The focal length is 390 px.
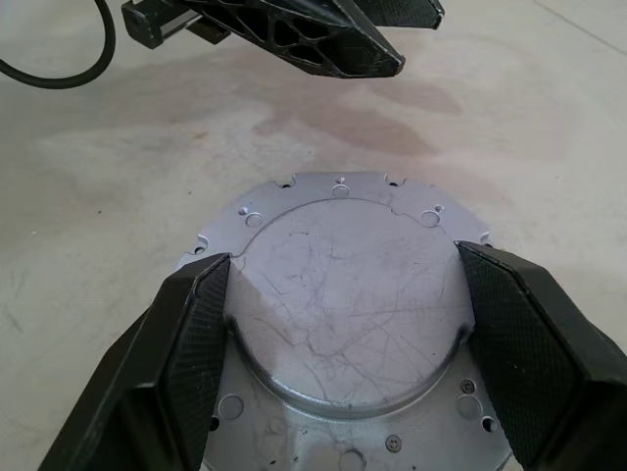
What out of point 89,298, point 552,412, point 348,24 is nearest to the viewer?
point 552,412

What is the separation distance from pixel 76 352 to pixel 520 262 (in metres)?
0.12

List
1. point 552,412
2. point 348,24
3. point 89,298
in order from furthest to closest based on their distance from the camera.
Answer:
1. point 89,298
2. point 348,24
3. point 552,412

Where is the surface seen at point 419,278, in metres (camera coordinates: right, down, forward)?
(0.028, 0.011, 0.096)

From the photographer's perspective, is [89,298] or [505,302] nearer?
[505,302]

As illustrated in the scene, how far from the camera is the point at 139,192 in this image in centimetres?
15.5

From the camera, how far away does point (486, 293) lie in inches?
3.31

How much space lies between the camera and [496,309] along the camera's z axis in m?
0.08

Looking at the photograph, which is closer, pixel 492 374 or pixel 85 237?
pixel 492 374

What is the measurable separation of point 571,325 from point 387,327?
0.04 meters

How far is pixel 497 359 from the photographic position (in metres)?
0.08

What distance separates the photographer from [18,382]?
0.361ft

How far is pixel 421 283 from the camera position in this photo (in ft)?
0.31

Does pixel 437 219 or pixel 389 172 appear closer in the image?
pixel 437 219

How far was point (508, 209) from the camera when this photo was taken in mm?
141

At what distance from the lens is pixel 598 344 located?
58mm

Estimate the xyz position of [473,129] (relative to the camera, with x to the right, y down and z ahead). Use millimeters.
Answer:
(74, -47, 170)

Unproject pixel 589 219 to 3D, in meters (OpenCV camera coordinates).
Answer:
(0.102, -0.006, 0.137)

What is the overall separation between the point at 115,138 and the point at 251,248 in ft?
0.35

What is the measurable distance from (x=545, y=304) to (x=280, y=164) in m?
0.12

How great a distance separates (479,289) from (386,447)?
0.04 m

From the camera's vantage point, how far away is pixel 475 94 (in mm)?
184
